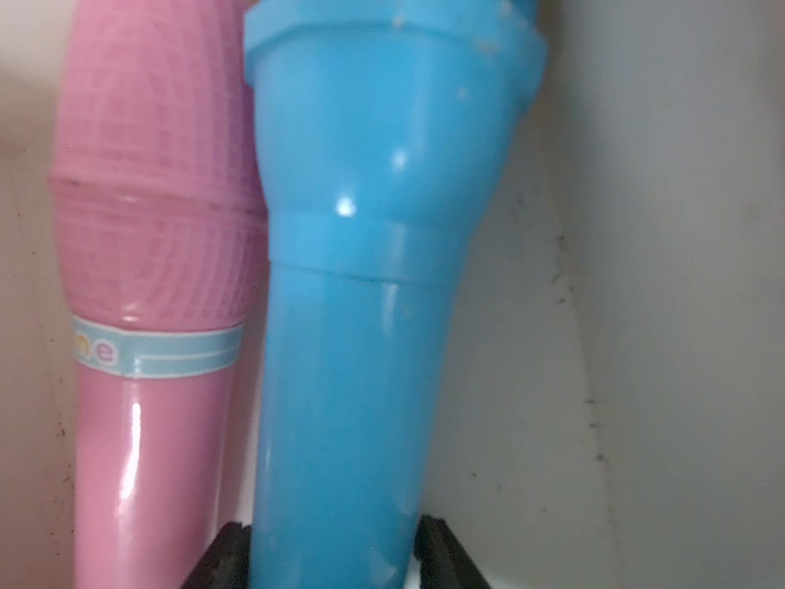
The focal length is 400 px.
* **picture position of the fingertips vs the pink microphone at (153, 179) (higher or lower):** lower
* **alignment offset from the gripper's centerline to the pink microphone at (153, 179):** left: 35mm, up: 76mm
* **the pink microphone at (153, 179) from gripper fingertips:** 84mm
